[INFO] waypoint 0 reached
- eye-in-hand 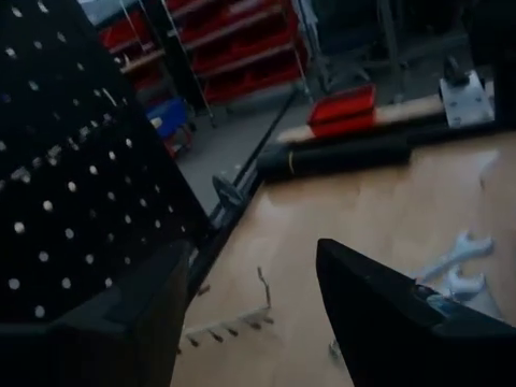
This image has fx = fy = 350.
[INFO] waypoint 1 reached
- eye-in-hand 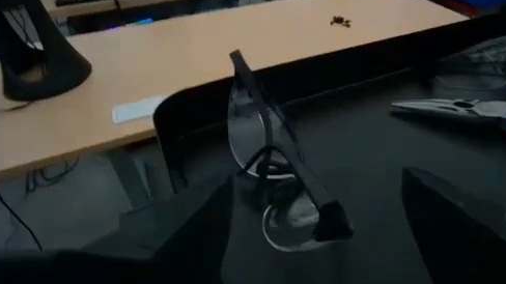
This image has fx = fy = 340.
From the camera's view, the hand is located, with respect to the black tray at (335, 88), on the left.
